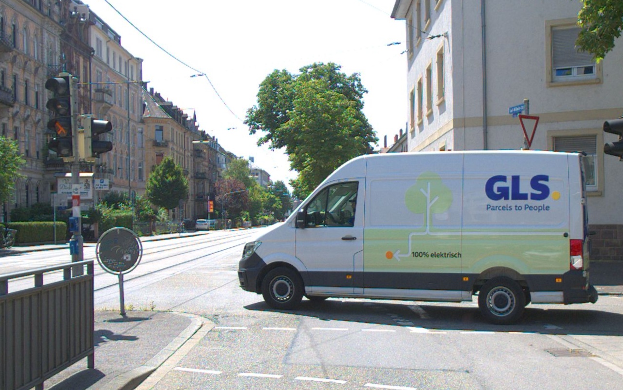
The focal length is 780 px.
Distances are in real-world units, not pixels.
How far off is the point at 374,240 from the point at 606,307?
13.7 ft

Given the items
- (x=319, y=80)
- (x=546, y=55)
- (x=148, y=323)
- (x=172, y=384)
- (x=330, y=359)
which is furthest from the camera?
(x=319, y=80)

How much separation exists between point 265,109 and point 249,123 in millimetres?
1693

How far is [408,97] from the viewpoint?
35048mm

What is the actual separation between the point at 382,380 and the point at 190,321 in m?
4.48

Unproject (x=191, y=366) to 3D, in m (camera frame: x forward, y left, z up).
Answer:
(8.29, 1.28, -1.74)

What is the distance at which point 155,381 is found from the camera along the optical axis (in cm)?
732

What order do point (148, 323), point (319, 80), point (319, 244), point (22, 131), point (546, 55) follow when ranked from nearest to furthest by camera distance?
point (148, 323) < point (319, 244) < point (546, 55) < point (319, 80) < point (22, 131)

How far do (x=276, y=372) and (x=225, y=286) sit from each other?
1005 cm

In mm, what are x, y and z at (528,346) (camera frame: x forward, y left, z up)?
(9682, -2717, -1801)

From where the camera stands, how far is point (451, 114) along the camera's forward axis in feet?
77.8

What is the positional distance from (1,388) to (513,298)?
8.24 metres

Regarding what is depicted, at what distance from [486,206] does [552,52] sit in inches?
471

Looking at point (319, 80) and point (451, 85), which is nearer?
point (451, 85)

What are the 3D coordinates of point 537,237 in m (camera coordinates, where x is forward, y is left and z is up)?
(11.64, -3.39, -0.60)

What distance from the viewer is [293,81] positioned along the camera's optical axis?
6332cm

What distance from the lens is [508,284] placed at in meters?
11.7

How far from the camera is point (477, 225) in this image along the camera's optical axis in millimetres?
12003

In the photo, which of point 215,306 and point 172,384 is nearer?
point 172,384

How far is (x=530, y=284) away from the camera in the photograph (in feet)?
38.3

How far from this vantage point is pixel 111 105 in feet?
262

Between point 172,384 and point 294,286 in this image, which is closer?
point 172,384

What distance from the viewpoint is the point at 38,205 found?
59.3 m
